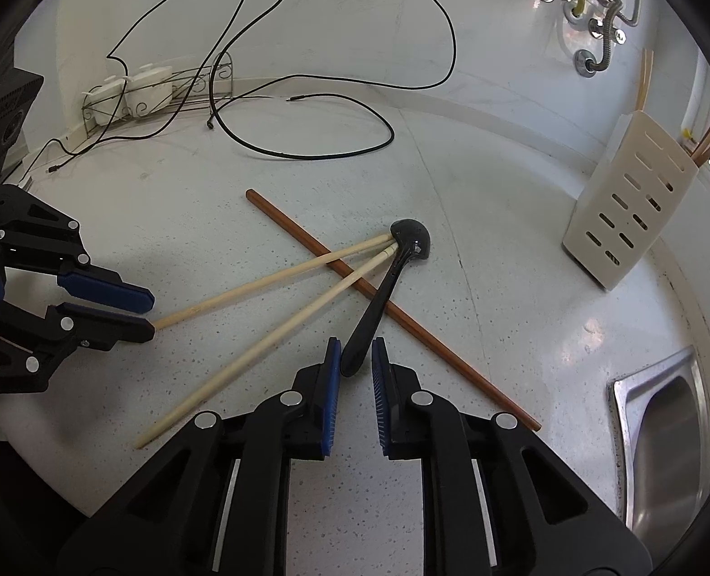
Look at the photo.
the surface at [365, 284] depth (from camera) (cm):
16
the black spoon at [379, 305] depth (from camera) (cm):
14
the surface at [152, 376] depth (from camera) (cm):
11
the surface at [334, 189] depth (from camera) (cm):
22
the surface at [251, 196] depth (from camera) (cm):
19
the surface at [397, 267] depth (from camera) (cm):
16
